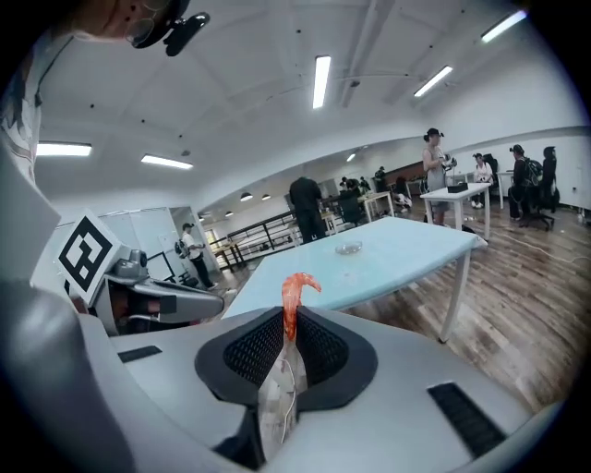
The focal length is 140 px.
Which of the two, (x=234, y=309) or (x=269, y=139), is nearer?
(x=234, y=309)

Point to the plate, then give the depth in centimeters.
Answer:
(347, 248), 78.7 centimeters

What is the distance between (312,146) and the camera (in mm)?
3301

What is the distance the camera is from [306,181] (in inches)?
93.04

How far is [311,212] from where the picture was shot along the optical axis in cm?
237.3

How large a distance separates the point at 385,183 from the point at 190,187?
705.0 cm

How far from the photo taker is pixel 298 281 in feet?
0.404

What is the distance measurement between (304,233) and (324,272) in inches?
74.64

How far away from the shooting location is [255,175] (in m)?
3.544

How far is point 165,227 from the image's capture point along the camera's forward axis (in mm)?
2622

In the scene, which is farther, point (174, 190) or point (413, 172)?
point (413, 172)

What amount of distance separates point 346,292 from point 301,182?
2.255m

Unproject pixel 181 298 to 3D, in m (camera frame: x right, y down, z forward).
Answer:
(-0.117, 0.064, 0.116)

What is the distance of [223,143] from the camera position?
3.085 m

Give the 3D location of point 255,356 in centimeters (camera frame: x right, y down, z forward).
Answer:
(-2.4, 7.3, 6.9)

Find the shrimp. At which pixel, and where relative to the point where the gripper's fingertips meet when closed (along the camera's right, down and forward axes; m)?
(293, 293), offset (0.006, -0.005, 0.009)

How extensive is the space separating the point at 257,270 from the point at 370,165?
20.861ft

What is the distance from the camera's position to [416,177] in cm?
397.7

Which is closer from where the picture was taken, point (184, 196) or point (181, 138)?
point (181, 138)
